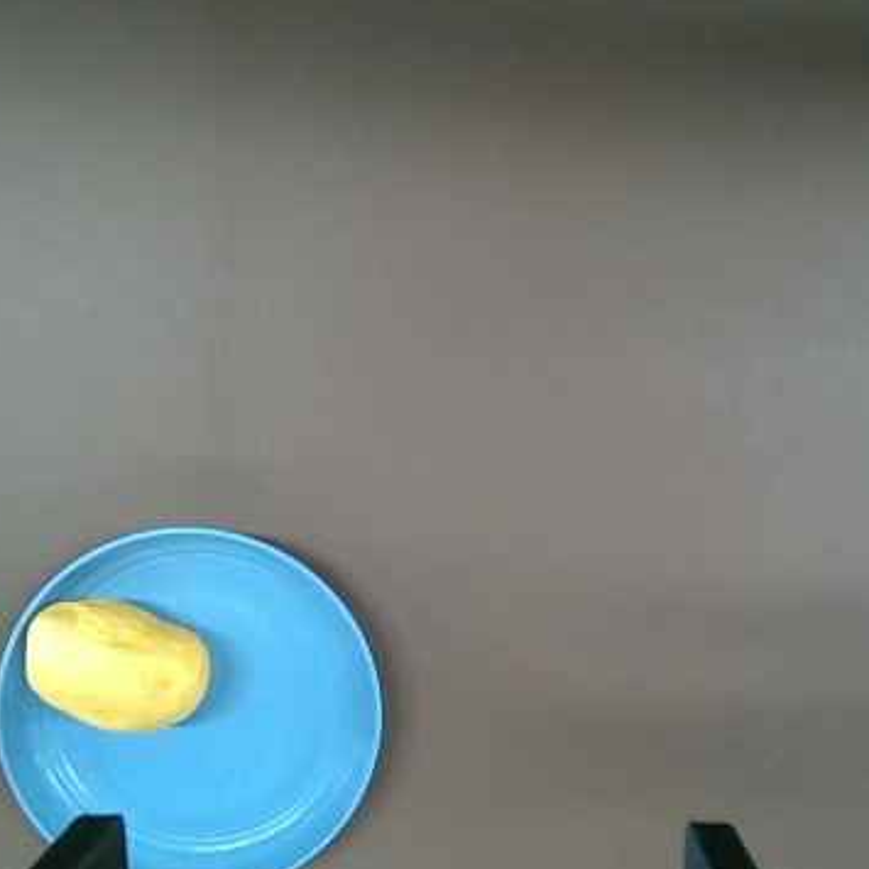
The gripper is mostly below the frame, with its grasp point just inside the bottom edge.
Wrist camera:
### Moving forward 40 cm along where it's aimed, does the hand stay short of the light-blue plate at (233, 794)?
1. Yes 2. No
2. No

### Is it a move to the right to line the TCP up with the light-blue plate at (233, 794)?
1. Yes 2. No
2. No

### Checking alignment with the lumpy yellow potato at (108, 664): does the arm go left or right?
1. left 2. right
1. left

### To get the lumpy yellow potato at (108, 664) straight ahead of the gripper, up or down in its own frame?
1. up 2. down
2. down

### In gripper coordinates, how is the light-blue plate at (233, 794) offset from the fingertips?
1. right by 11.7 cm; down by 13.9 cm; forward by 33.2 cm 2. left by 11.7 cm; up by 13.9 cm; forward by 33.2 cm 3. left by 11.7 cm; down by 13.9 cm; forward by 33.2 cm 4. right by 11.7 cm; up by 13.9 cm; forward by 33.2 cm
3. left by 11.7 cm; down by 13.9 cm; forward by 33.2 cm

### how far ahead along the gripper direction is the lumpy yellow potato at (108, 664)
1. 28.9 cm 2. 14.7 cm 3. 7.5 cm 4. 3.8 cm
1. 28.9 cm

